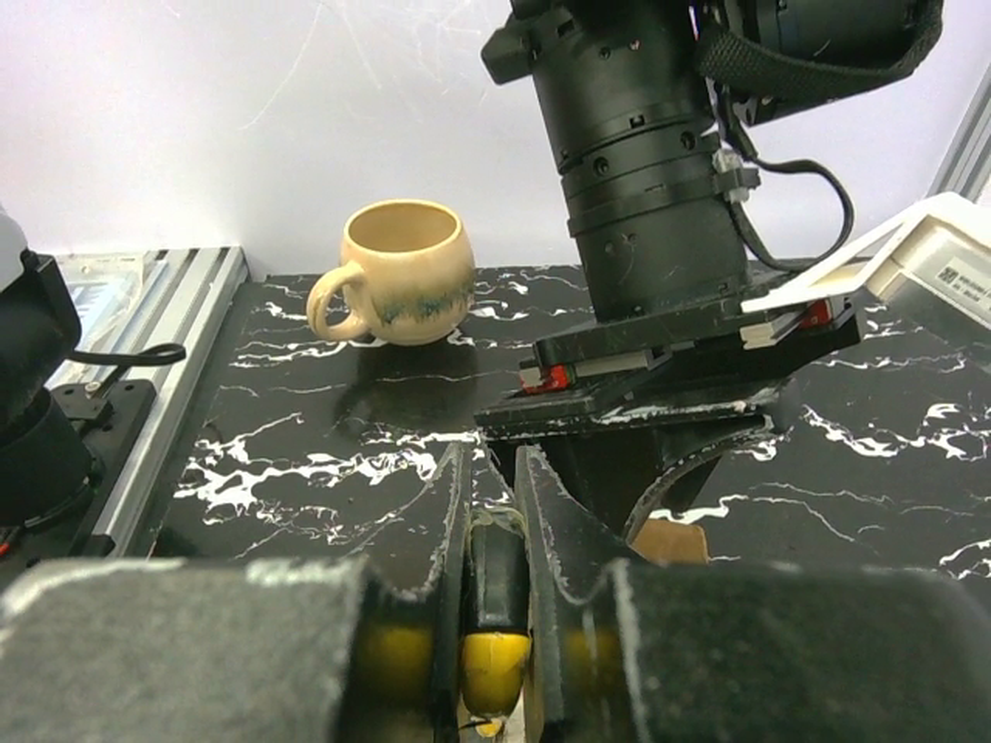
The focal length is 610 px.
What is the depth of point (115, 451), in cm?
37.6
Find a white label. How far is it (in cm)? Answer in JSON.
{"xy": [968, 285], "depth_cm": 14.5}
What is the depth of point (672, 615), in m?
0.032
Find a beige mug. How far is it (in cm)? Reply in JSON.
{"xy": [404, 277], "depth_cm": 41.2}
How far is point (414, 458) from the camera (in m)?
0.384
